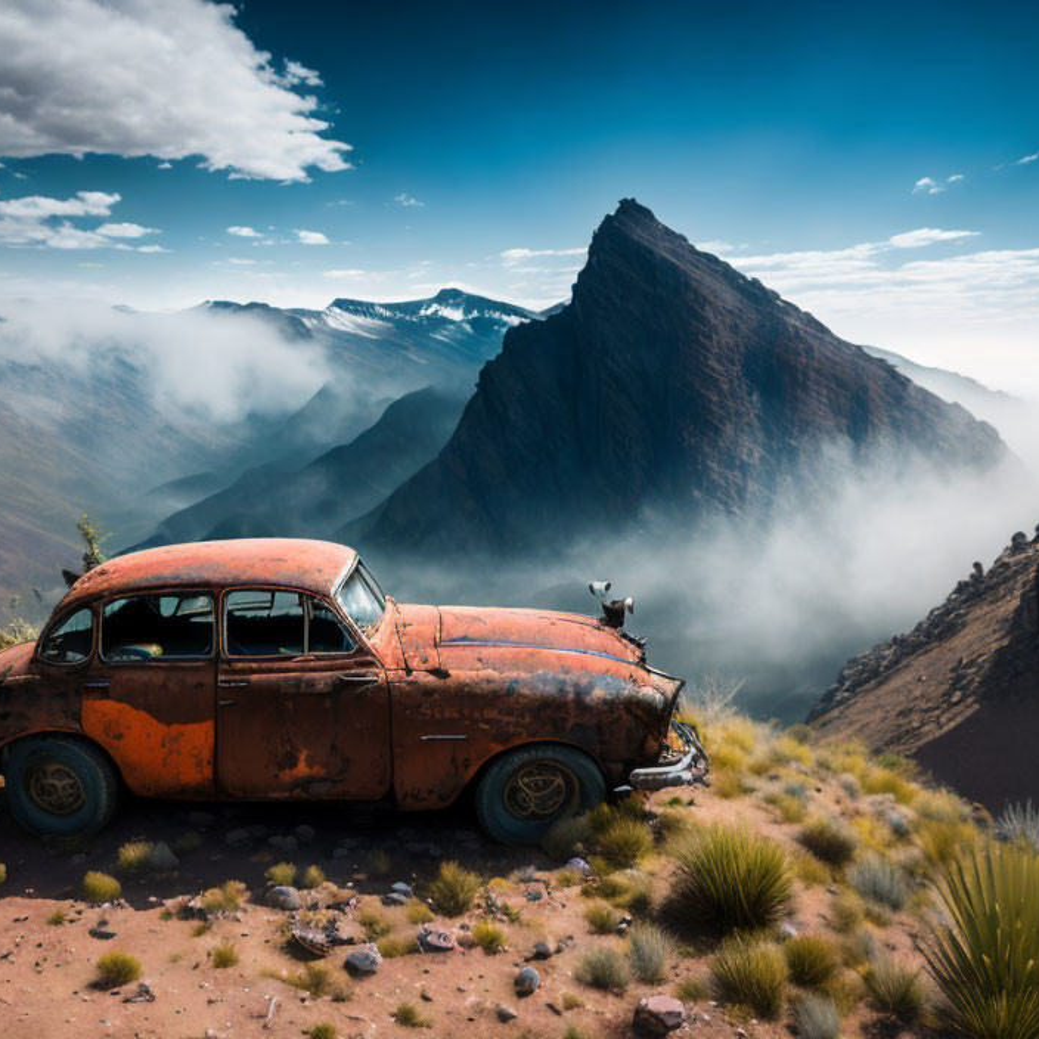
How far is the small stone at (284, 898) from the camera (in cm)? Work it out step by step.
Edge pixels: (265, 899), (303, 899)
Real size ≈ 22.9 cm
Size in the image = 303 - 265 = 38 px
Focal length ≈ 700 px
Depth = focal length × real size / size in the image = 700 × 22.9 / 38 = 421.8 cm
